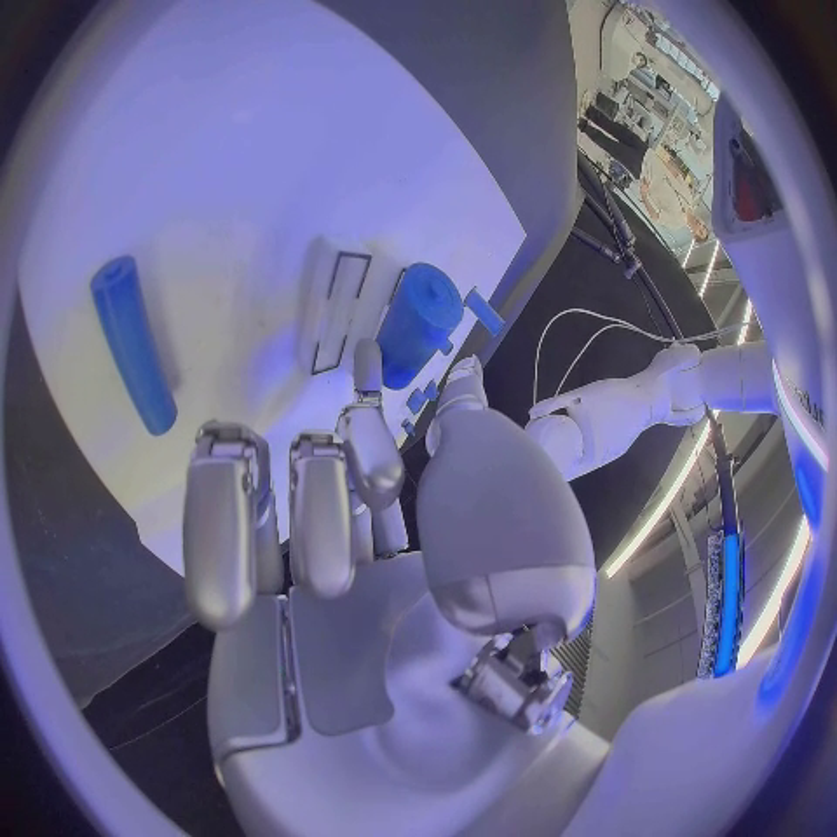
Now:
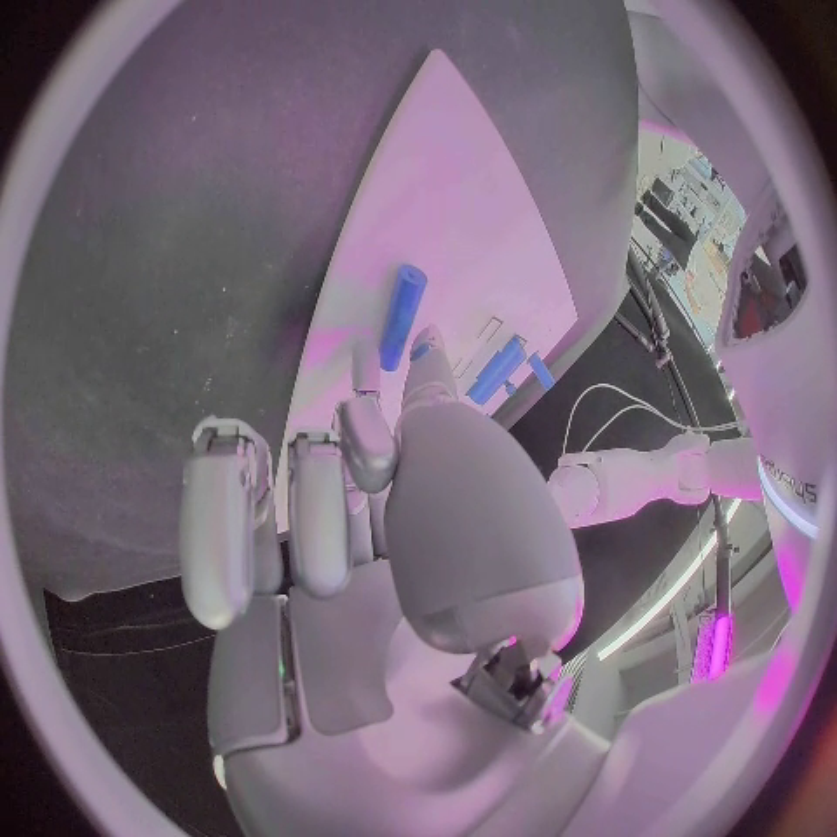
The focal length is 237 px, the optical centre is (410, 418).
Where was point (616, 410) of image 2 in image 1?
[589, 335]
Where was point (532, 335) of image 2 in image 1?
[458, 274]
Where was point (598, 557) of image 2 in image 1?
[591, 488]
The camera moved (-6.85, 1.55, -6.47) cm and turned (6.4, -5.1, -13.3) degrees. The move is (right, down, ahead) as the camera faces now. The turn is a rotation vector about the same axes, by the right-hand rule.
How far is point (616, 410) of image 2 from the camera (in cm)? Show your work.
In image 1: (589, 335)
Lens distortion: too large to triangulate
Estimated depth ≈ 59.0 cm
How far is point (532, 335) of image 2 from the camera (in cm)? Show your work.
In image 1: (458, 274)
Lens distortion: too large to triangulate
Estimated depth ≈ 25.2 cm
